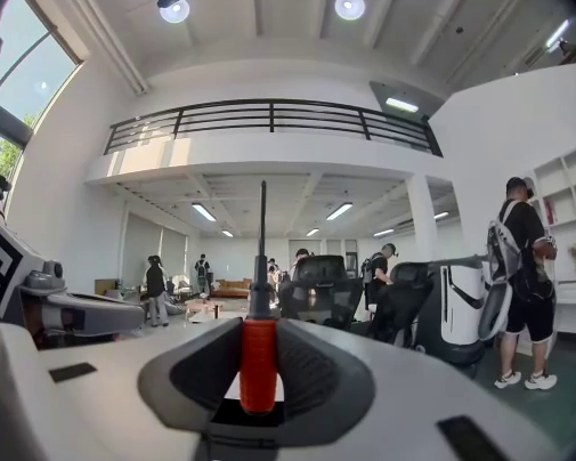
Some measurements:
the surface at (350, 239)/the surface at (400, 145) farther from lens: the surface at (350, 239)
the surface at (357, 187) distance from lens: 3.4m
the surface at (209, 148) distance from the surface at (185, 92): 1.9m
nearest to cam (the surface at (386, 232)|the surface at (209, 148)): the surface at (209, 148)
the surface at (245, 227) camera range: 5.8m
real distance the surface at (350, 239) to the surface at (357, 187): 3.1m
depth to the surface at (185, 92): 2.5m
d(the surface at (245, 227), the surface at (400, 145)): 4.9m
